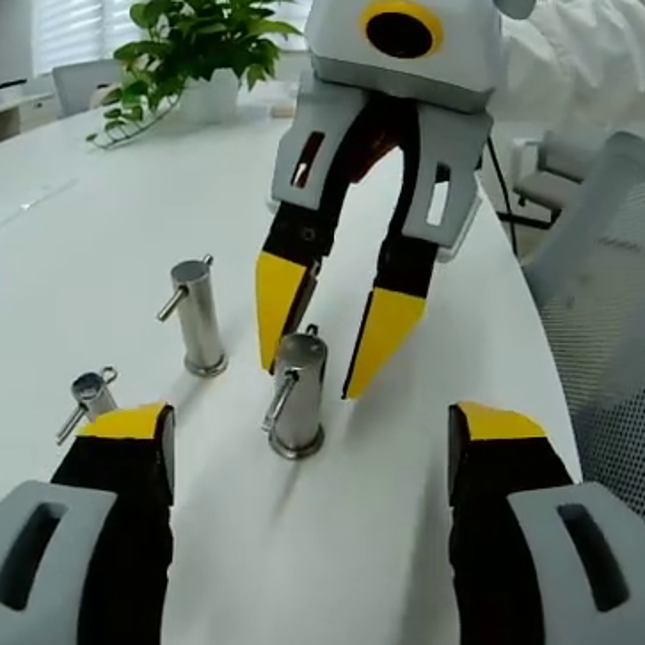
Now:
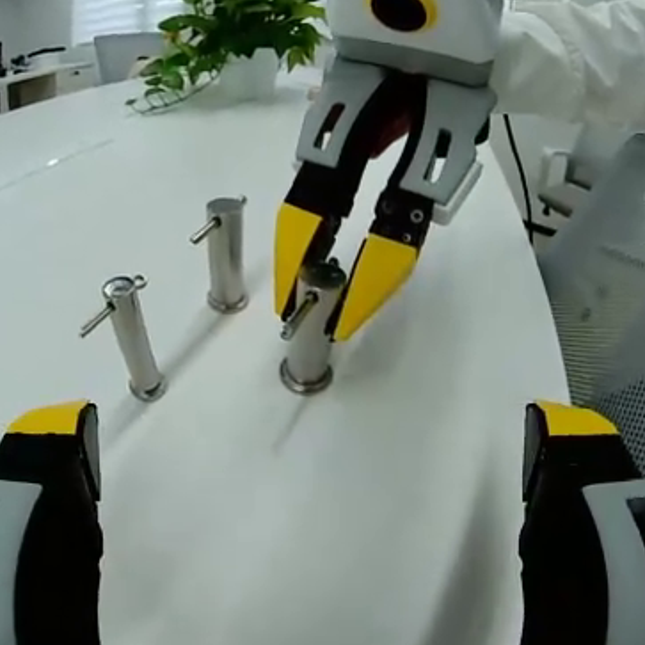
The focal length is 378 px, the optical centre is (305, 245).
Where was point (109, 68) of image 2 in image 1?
[69, 99]
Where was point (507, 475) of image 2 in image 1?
hidden
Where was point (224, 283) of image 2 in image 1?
[201, 347]
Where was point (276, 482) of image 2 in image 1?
[279, 553]
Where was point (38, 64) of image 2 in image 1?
[1, 99]
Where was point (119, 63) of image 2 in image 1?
[80, 92]
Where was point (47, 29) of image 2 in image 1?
[7, 62]
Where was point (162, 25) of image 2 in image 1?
[118, 54]
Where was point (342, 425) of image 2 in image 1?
[339, 487]
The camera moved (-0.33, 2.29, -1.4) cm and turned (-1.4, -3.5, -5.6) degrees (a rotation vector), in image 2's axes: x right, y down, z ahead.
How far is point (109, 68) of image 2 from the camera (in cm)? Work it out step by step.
Same point in image 1: (69, 99)
Lens distortion: too large to triangulate
Depth by eye: about 132.9 cm
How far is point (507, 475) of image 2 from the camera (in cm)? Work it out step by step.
Same point in image 1: hidden, so can't triangulate
Depth by eye: about 13.3 cm
